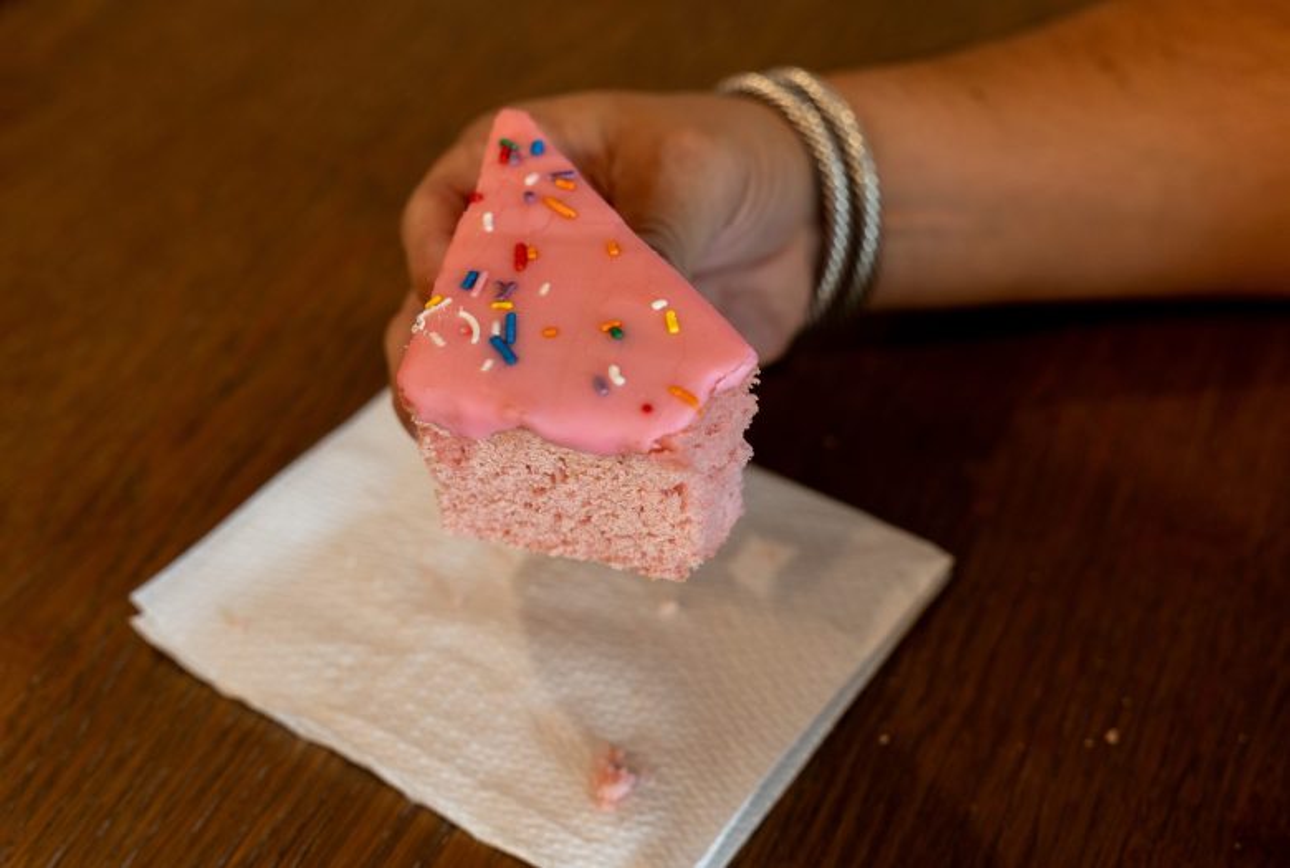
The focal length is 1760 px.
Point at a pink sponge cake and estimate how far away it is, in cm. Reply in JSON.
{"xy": [574, 377], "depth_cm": 33.0}
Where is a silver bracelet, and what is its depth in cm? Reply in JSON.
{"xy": [834, 176], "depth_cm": 45.1}
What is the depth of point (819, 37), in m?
0.58
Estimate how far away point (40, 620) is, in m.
0.42
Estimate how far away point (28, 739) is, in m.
0.40
